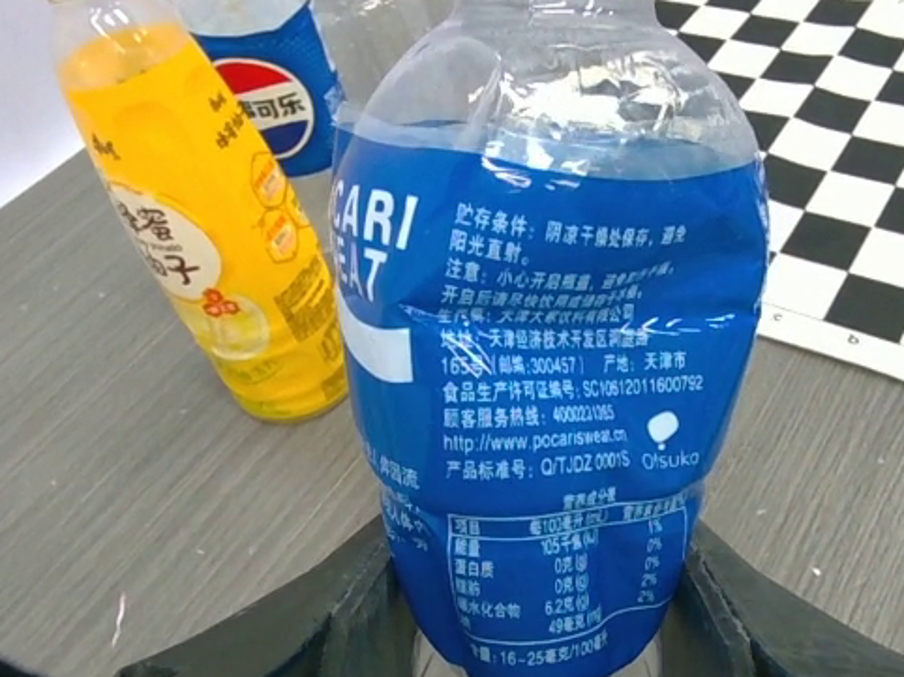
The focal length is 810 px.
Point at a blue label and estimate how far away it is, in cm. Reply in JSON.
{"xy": [552, 291], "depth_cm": 9.3}
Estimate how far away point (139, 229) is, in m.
0.315
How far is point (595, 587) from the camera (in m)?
0.104
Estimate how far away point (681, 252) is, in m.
0.097
